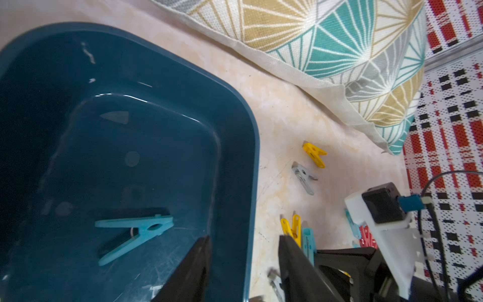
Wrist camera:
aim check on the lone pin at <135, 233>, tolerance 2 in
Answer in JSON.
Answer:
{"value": false}
